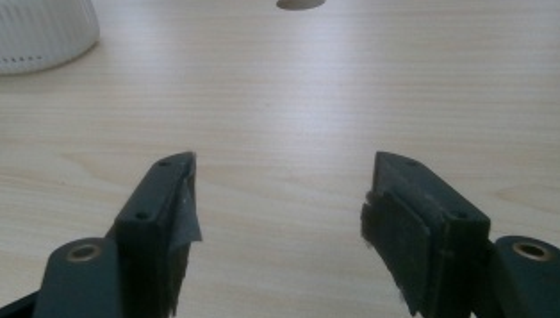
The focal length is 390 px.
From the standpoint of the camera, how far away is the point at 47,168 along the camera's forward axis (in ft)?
0.720

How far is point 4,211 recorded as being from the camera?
193 millimetres

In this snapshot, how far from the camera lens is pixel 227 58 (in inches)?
12.54

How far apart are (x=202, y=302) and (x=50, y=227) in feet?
0.302

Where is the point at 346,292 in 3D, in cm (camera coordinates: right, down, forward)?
(2.5, 5.1, 15.1)

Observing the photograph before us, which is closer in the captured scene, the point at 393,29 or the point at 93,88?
the point at 93,88

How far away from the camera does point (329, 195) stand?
191 millimetres

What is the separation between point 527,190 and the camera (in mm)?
188

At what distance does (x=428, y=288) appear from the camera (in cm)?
7.7

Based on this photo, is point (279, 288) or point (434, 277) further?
point (279, 288)

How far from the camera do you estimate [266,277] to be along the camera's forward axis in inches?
6.17

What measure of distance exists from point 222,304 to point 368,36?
0.261m

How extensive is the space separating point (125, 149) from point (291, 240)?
0.400ft

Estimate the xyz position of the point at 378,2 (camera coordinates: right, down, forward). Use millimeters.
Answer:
(98, -156, 393)

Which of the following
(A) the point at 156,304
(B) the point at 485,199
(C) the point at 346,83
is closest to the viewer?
(A) the point at 156,304

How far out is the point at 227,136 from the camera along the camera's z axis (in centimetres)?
23.3

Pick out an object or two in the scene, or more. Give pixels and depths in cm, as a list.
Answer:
- basket [6, 4]: 27.6 cm

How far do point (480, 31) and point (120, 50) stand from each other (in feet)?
1.021
